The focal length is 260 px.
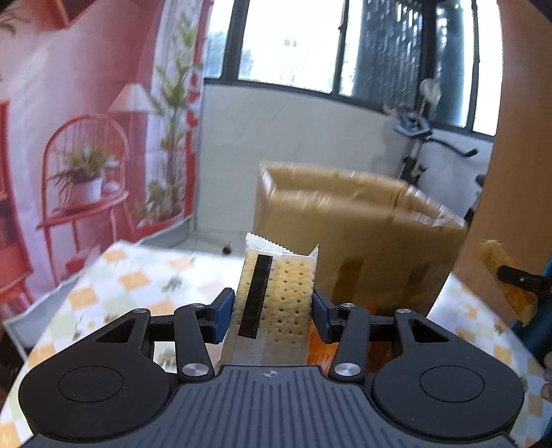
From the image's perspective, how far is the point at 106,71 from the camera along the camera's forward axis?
663 mm

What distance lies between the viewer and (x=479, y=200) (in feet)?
1.842

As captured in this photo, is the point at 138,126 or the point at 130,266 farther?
the point at 138,126

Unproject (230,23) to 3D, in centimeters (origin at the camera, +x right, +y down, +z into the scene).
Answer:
(-31.6, -143.2, 134.0)

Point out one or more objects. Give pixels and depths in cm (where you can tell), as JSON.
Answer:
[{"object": "pink printed backdrop", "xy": [86, 138], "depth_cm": 70.5}, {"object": "brown cardboard box", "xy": [352, 224], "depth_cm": 28.1}, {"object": "clear-wrapped cracker pack", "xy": [276, 296]}]

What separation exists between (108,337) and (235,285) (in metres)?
0.398

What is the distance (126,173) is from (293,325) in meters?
1.083

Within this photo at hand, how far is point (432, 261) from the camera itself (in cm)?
31.7

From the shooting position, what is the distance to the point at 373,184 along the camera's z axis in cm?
46.8

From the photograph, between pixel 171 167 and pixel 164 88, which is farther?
pixel 171 167

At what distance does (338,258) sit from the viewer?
30.0cm

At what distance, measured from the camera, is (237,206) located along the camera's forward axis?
5.700 feet

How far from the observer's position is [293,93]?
148.9 centimetres

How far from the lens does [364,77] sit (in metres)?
1.558

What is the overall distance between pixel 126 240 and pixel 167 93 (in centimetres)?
71.6

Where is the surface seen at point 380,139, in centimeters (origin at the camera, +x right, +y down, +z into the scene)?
(73.2, -63.3, 161.7)

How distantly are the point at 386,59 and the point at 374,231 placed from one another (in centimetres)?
190.6

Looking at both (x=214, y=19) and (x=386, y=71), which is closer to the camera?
(x=214, y=19)
